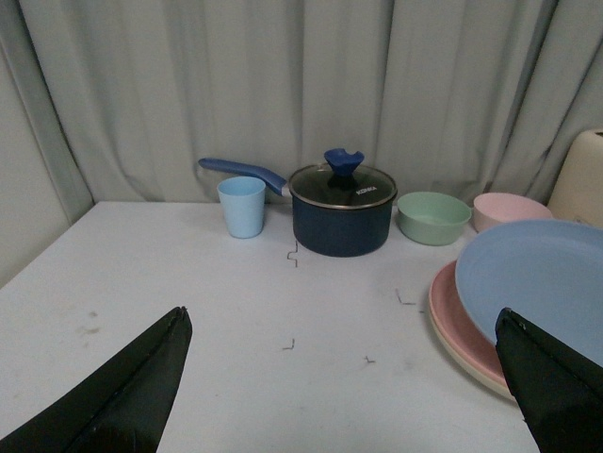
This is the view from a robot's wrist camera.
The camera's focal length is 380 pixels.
* **end effector to the pink plate at (474, 353) axial (mm):** 199
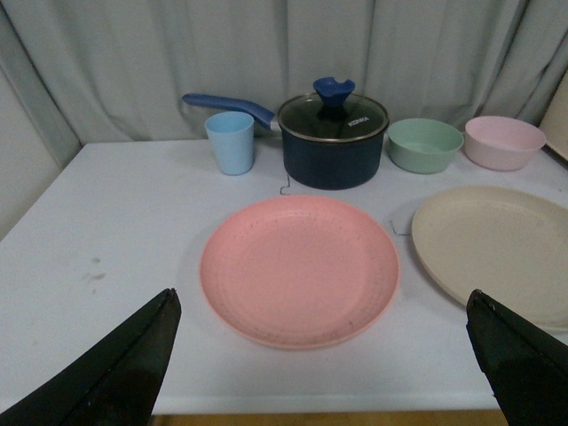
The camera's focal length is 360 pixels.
* **end effector to the pink plate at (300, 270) axial (mm):** 262
